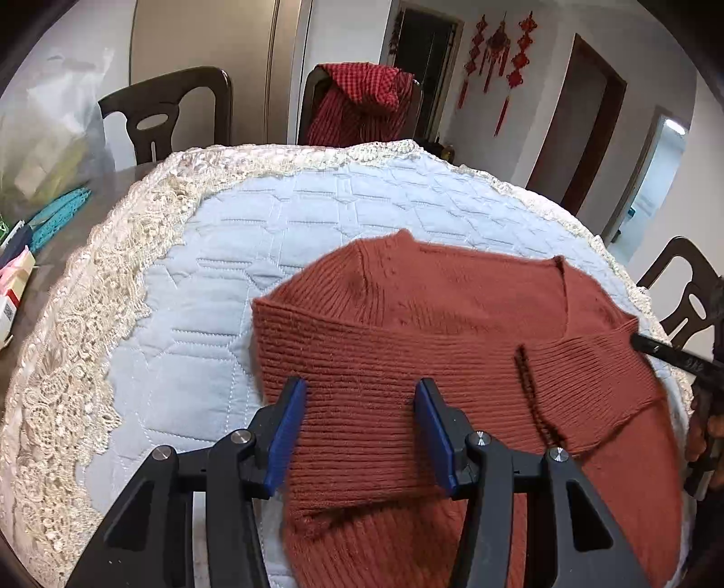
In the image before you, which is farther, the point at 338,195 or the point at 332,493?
the point at 338,195

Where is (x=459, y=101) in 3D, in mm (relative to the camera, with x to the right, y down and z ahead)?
(1190, -2443, 2428)

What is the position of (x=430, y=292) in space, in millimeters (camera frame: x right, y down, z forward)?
(48, -12, 180)

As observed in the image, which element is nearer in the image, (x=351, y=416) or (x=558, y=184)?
(x=351, y=416)

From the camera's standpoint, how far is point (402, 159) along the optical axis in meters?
0.372

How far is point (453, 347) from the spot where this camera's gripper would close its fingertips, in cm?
5.8

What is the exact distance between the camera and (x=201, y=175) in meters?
0.290

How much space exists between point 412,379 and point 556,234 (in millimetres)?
368

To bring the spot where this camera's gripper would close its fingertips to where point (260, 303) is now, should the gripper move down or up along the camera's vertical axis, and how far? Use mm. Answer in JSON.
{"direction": "up", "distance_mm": 38}

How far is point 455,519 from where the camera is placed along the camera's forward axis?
0.287ft

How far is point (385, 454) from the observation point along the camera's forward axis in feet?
0.333

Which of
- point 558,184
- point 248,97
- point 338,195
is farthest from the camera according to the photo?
point 558,184

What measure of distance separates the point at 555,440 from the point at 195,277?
0.245 m

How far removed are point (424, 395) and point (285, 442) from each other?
0.055m

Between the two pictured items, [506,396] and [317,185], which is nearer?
[506,396]

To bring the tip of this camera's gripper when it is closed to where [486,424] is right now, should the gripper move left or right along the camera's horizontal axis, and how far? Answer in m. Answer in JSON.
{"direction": "right", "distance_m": 0.064}

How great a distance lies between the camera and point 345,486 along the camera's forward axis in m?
0.089

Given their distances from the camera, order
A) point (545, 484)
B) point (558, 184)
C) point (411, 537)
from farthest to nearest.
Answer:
point (558, 184) → point (411, 537) → point (545, 484)

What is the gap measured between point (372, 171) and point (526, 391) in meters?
0.308

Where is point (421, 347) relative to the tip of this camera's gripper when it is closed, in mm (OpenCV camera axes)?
(34, -15, 12)

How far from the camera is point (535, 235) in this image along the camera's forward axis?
0.986 ft

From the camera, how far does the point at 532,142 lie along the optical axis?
162.4 cm

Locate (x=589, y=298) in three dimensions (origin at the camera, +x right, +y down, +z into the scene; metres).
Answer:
(0.239, -0.012, 0.214)

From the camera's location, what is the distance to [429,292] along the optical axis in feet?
0.589

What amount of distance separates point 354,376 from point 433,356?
0.146 feet

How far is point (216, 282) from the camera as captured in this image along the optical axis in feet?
0.551

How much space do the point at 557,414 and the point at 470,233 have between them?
196 millimetres
